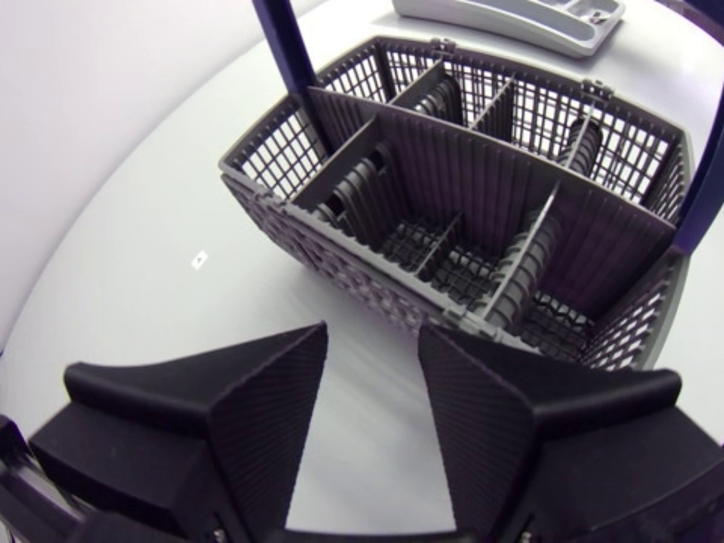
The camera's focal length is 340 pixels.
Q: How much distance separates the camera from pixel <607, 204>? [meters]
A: 0.113
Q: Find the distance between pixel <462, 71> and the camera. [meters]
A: 0.185
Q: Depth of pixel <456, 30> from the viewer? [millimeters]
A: 398
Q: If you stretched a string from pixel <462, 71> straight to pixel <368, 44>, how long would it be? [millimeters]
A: 72
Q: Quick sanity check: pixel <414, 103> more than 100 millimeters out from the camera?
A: yep
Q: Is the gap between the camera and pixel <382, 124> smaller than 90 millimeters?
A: nope
